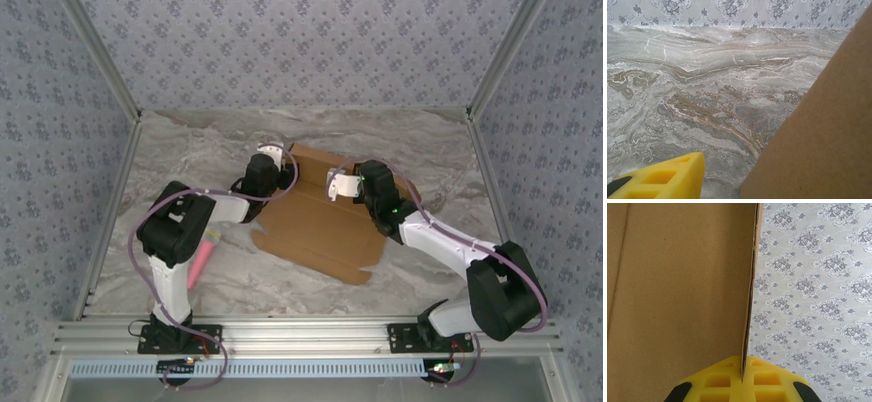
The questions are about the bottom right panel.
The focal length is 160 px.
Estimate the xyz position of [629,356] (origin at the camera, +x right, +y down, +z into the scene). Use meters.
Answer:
(-0.122, 0.059, 0.176)

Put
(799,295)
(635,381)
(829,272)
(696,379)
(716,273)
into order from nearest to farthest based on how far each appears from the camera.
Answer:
(696,379), (716,273), (635,381), (829,272), (799,295)

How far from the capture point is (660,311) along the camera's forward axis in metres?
0.161

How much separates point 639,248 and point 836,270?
1.349 ft

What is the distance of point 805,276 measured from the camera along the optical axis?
1.412 ft

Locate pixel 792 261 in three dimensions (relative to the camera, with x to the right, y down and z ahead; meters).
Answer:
(0.141, -0.110, 0.434)

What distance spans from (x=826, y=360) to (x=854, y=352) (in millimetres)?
75

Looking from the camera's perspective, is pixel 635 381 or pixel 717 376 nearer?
pixel 717 376

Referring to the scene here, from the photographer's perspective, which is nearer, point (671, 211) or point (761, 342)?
point (671, 211)

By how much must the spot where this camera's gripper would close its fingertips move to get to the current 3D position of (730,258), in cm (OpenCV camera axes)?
(-1.0, -7.6, 5.4)

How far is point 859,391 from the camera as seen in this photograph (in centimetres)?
45.4

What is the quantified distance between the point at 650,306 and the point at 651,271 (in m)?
0.035

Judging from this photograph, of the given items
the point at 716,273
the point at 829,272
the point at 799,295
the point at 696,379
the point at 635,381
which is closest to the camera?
the point at 696,379

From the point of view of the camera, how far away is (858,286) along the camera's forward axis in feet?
1.256

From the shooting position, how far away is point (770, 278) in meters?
0.475

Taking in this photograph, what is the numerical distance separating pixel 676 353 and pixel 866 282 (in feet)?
1.407

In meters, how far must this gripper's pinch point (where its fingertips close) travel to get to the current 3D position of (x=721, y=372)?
0.023

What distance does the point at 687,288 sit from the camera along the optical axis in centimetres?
15.6

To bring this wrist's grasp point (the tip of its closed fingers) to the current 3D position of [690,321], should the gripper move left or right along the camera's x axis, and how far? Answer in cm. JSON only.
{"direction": "left", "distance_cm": 4.9}

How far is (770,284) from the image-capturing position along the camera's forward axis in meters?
0.480

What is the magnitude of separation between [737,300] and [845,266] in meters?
0.359

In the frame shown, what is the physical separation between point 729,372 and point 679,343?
0.103m

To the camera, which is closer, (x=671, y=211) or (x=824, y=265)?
(x=671, y=211)

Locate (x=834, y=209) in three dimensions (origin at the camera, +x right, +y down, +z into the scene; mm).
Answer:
(213, -210, 362)

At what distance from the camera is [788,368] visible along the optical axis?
0.536m

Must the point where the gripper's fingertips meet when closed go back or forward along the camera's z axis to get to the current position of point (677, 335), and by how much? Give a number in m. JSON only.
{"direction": "forward", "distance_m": 0.066}

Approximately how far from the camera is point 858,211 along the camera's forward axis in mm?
345
